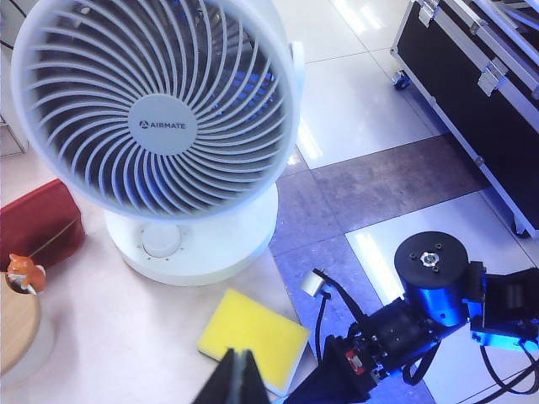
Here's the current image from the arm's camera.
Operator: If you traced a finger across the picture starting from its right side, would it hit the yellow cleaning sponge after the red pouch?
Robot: no
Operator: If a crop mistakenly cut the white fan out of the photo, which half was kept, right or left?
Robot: right
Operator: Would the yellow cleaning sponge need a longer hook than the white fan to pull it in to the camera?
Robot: yes
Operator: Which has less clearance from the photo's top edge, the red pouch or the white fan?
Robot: the white fan
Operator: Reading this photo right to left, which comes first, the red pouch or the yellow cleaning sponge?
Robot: the yellow cleaning sponge
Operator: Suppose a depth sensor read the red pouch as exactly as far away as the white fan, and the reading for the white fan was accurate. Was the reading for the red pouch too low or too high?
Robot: too low
